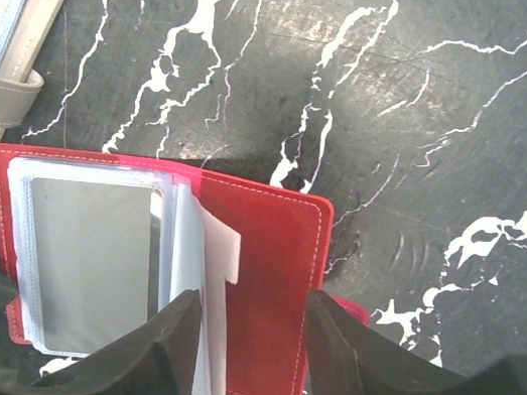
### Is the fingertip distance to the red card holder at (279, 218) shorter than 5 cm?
yes

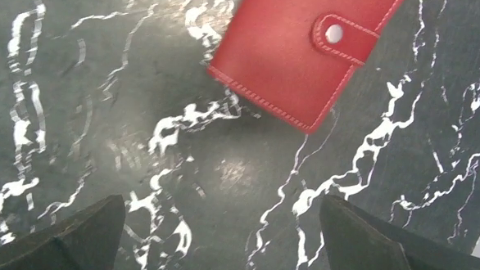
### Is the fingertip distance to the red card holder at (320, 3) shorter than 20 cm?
yes

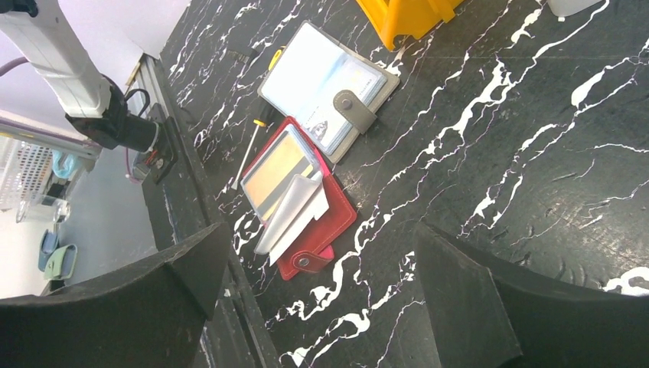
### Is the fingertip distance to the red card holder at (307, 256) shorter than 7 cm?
no

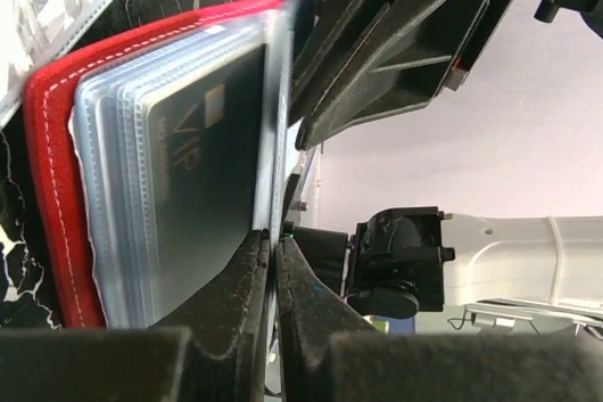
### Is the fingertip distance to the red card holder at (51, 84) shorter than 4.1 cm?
no

